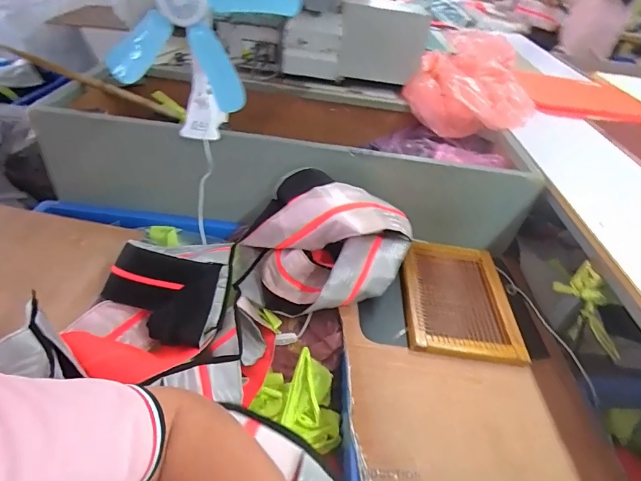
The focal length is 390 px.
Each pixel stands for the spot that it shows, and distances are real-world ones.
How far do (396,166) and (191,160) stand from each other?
469 millimetres

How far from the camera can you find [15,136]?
1138 millimetres

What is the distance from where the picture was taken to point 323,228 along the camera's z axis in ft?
2.621

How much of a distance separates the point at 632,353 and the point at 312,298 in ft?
2.447

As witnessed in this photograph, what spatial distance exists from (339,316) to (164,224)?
1.650 ft

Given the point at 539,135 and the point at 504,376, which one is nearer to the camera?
the point at 504,376

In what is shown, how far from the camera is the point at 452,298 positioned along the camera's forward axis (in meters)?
0.878

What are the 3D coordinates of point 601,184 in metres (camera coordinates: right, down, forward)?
(0.642, -0.128, 0.891)

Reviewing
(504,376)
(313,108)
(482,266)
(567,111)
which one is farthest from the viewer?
(567,111)

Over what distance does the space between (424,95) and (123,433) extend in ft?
3.840

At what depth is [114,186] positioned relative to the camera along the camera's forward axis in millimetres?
968

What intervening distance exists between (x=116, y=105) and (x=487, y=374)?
3.606 feet

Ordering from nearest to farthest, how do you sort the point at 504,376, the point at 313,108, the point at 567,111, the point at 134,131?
the point at 504,376, the point at 134,131, the point at 313,108, the point at 567,111

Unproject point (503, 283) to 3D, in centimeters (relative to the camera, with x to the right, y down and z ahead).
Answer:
(43.8, 10.3, 92.7)

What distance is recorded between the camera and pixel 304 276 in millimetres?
879

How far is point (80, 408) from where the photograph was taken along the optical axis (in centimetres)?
24.8

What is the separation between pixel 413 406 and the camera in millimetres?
687

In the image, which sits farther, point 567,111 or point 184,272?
point 567,111

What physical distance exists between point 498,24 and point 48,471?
114.57 inches

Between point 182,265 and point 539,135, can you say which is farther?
point 539,135

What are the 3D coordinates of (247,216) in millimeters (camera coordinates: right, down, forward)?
(-181, -61, 965)

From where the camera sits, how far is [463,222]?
96.9 cm

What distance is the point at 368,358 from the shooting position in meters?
0.743
